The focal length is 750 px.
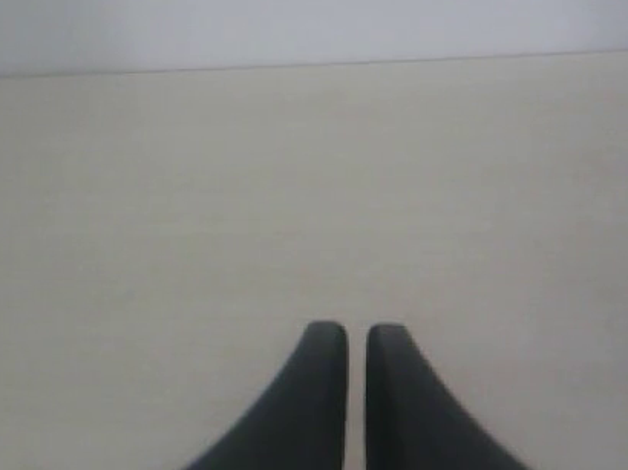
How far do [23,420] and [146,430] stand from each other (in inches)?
2.34

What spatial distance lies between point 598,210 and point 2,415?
0.336 m

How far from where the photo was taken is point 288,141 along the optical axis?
548mm

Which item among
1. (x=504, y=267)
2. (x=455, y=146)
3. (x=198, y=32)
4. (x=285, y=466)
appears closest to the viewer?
(x=285, y=466)

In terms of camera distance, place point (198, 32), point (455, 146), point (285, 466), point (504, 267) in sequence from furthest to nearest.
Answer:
point (198, 32)
point (455, 146)
point (504, 267)
point (285, 466)

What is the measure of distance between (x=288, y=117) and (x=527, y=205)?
0.210 meters

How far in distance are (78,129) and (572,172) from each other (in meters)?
0.370

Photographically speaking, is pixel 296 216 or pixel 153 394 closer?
pixel 153 394

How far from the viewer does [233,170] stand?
0.522 meters

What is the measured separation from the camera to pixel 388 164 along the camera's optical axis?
1.670 ft

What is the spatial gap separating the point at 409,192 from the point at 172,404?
0.670ft

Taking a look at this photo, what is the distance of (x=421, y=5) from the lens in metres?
0.601

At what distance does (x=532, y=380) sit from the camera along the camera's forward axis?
0.343 m

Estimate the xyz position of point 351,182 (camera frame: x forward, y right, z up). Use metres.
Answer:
(0.494, 0.025, 0.034)

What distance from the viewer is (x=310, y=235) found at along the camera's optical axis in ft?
1.484

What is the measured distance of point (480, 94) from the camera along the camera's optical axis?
579mm

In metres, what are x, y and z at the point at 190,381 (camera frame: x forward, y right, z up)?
(0.367, -0.058, -0.070)

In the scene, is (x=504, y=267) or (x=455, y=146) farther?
(x=455, y=146)

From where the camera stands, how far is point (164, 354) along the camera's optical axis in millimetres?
385

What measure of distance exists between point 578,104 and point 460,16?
126 mm

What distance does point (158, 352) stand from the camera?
386mm

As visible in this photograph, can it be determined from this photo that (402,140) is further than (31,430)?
Yes

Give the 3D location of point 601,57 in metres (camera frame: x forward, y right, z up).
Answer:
(0.612, 0.240, 0.148)
